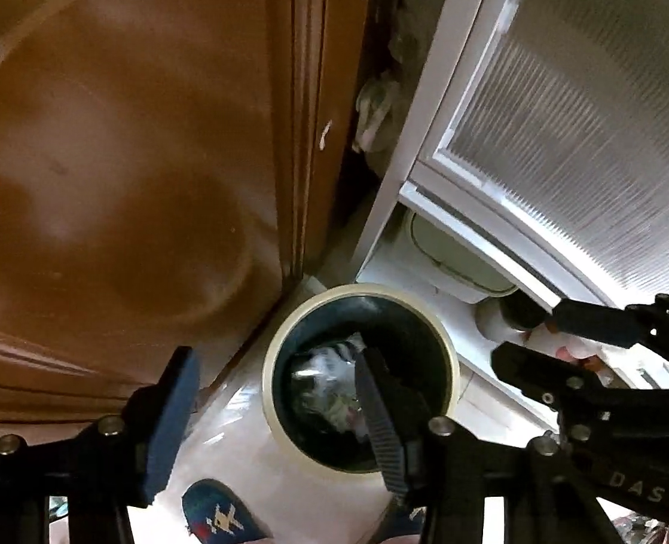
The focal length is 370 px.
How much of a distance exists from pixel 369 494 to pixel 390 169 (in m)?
0.559

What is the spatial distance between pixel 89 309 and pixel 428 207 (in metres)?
0.272

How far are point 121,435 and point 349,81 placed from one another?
26.9 cm

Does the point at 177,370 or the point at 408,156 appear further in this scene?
the point at 408,156

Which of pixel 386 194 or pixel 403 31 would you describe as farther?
pixel 386 194

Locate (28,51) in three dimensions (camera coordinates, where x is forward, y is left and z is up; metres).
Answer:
(0.059, 0.080, 0.060)

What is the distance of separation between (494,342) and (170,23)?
64.5cm

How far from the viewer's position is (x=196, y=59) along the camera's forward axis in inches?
4.75

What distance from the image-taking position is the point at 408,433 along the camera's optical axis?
0.259 ft

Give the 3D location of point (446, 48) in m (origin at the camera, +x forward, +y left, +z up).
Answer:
(0.181, -0.071, 0.130)

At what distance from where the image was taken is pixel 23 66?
2.39 inches

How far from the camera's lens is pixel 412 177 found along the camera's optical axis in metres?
0.304

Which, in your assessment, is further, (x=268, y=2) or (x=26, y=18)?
(x=268, y=2)

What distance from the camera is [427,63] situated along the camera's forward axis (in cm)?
19.7

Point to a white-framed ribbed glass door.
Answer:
(605, 83)

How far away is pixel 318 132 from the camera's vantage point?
10.72 inches

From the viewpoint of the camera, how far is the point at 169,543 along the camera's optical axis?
500mm

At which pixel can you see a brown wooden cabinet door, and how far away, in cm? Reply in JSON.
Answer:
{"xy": [61, 137], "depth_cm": 9.1}

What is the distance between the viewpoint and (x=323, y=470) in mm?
363
